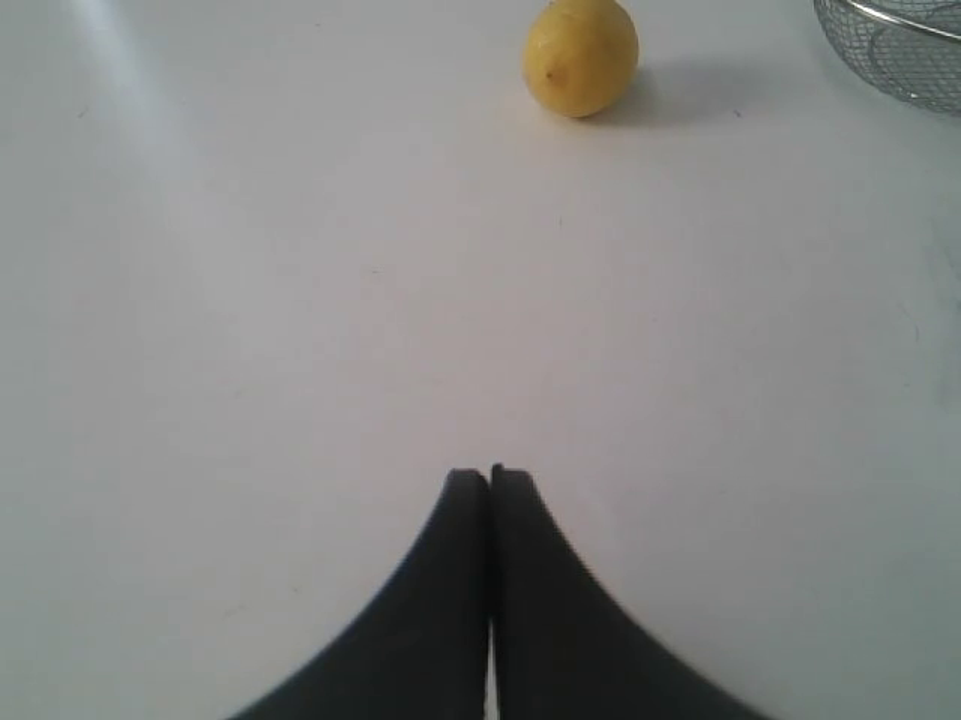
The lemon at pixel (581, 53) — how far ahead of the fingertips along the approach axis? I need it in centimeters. 27.0cm
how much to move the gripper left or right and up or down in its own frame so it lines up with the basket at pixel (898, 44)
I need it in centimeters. right: 19.6cm and up: 7.3cm
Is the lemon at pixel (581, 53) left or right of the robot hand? right
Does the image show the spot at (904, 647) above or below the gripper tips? below
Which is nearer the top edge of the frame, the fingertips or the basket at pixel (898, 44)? the basket at pixel (898, 44)
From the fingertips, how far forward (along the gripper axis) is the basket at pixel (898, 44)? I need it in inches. 10.8in
